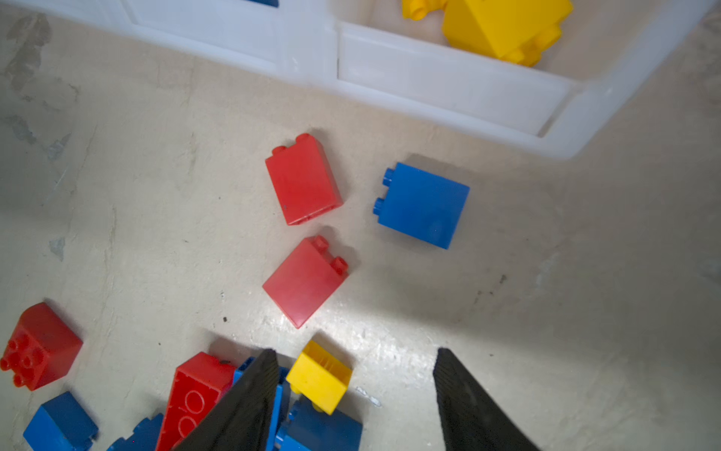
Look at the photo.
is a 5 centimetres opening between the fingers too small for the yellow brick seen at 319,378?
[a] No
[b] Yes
[a]

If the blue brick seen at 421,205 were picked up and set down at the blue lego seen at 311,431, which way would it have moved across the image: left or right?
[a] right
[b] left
[b]

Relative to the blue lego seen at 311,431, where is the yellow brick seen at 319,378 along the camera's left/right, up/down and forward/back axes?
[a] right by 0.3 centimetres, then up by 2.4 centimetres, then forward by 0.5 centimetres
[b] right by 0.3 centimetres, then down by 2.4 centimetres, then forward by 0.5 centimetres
[a]

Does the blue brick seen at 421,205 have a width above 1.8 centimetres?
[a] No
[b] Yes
[b]

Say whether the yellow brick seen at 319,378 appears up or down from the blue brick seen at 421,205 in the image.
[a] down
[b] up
[a]

